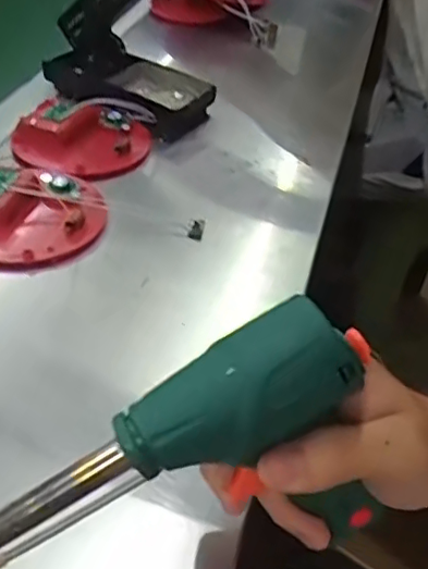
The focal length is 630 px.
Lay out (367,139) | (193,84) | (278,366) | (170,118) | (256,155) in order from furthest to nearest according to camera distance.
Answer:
1. (256,155)
2. (367,139)
3. (193,84)
4. (170,118)
5. (278,366)

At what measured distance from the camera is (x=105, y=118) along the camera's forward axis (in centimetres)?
62.4

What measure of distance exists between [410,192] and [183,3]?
45.2 cm

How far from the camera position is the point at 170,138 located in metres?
0.635

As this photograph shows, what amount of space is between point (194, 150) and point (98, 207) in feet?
0.608

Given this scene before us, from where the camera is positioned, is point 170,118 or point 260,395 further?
point 170,118

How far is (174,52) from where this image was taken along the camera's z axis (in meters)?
1.004

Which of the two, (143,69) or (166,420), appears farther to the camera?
(143,69)

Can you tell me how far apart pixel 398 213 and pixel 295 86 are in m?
0.330

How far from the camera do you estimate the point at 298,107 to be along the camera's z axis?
94.4cm

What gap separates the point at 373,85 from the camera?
3.640 ft

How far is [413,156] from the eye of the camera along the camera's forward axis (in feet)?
3.375

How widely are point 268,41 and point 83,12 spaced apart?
11.69 inches

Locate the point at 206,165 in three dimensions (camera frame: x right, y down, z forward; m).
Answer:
(-0.008, -0.122, 0.661)

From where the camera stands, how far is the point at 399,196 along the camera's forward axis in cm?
105.3

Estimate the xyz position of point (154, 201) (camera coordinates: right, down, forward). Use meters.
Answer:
(-0.060, -0.082, 0.641)

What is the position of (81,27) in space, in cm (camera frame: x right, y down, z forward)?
(-13.9, -26.8, 68.2)

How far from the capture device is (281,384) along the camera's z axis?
217 millimetres

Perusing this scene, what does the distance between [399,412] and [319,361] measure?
0.063 m

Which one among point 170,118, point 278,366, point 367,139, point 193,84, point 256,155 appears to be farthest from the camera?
point 256,155

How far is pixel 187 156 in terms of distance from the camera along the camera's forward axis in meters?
0.656

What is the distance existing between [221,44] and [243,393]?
0.788 metres

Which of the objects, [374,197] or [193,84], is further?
[374,197]
